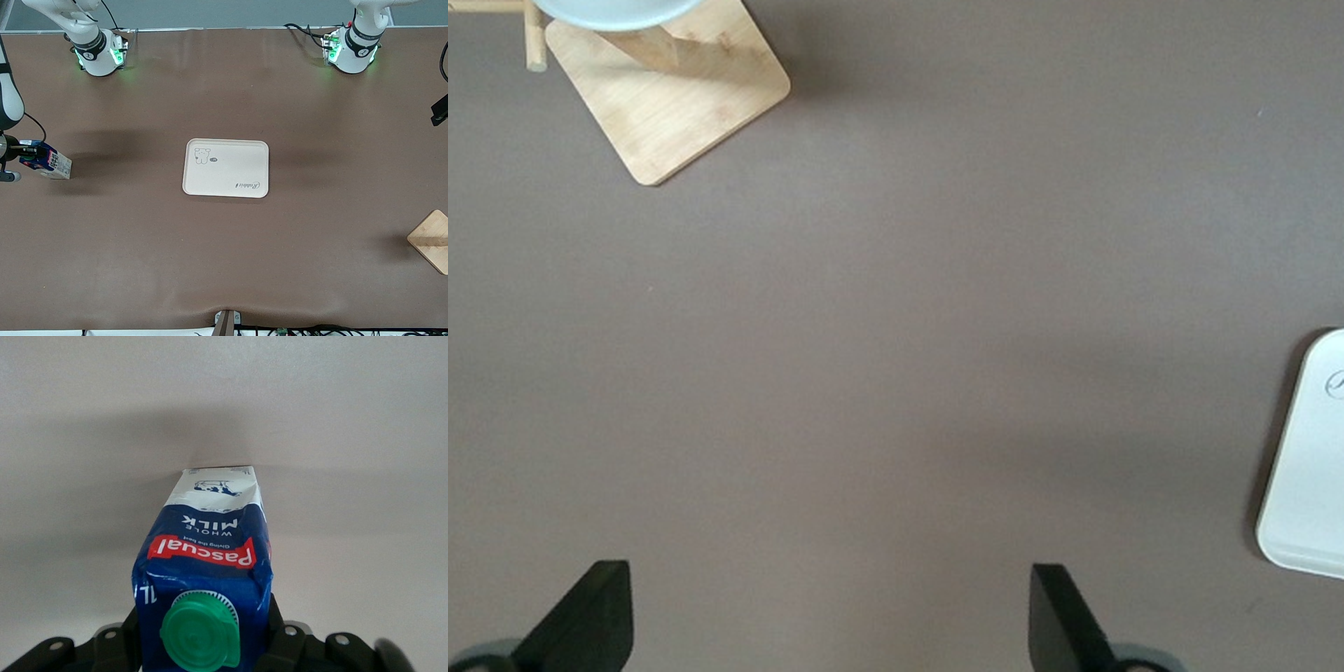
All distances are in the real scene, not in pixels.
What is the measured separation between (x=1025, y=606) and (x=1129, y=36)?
20.16 inches

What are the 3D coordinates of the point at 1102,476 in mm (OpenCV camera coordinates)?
(186, 127, 618)

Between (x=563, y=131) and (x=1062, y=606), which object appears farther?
(x=563, y=131)

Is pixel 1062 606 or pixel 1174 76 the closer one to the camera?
pixel 1062 606

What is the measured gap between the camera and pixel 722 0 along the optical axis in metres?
0.564

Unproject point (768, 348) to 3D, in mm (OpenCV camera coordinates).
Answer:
(-116, 11, 610)

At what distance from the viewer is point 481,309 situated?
2.004 ft

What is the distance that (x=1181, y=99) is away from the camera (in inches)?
22.62

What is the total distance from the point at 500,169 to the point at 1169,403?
635 millimetres

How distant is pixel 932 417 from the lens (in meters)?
0.614

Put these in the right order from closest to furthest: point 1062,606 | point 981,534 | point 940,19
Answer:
point 1062,606 < point 940,19 < point 981,534

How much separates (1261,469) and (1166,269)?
202 millimetres

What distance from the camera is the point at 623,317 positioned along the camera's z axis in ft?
1.999

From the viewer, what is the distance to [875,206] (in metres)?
0.592

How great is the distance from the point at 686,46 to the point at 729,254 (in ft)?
0.584

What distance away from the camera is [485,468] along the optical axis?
0.630 m

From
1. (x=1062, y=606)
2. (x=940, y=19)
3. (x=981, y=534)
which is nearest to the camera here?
(x=1062, y=606)

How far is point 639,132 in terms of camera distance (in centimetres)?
57.8

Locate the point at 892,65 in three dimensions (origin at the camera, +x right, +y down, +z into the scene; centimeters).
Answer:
(-0.3, -23.0, 57.6)

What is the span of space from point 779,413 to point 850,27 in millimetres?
342

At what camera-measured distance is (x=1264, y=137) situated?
57.7cm

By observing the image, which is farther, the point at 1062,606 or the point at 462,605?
the point at 462,605

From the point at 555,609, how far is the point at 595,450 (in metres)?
0.552
